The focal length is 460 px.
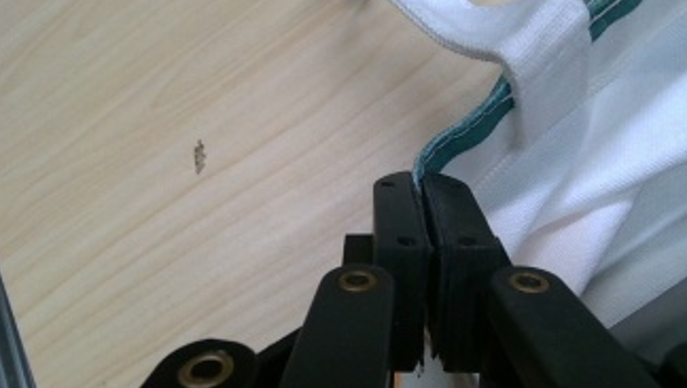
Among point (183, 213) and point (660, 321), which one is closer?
point (660, 321)

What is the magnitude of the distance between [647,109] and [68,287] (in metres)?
0.239

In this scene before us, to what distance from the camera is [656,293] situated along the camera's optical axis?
0.145 m

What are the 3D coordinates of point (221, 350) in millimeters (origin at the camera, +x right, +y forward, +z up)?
(-17, 65, -22)

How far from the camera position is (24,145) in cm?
24.9

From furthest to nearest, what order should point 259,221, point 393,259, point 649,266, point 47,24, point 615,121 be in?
1. point 47,24
2. point 259,221
3. point 649,266
4. point 615,121
5. point 393,259

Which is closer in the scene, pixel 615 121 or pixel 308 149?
pixel 615 121

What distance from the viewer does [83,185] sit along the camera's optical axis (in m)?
0.230

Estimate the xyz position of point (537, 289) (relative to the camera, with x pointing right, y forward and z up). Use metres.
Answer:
(0.032, 0.073, -0.016)

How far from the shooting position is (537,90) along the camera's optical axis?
0.304 feet

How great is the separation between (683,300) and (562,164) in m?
0.064

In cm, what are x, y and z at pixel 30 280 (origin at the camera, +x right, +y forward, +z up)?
(-14.4, 22.4, -4.0)

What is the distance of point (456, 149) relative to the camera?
0.381 ft

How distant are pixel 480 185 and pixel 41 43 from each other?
256 millimetres

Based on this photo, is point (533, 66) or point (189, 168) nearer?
point (533, 66)

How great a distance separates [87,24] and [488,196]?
0.783 ft

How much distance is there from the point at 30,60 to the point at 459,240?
0.894ft

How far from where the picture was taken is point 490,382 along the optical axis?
78mm

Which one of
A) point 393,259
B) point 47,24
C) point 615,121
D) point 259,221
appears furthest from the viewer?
point 47,24

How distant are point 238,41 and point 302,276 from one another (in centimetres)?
11.9

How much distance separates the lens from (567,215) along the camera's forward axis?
0.125 metres

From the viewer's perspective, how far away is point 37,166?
9.54 inches

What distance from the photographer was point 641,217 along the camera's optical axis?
0.152 metres
